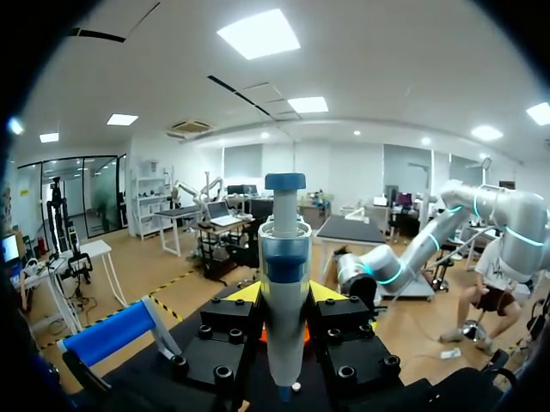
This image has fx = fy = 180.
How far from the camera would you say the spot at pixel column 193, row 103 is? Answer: ~7.6 feet
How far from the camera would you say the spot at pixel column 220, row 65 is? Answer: ~4.7 feet
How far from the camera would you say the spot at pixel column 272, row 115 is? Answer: ~10.7 feet
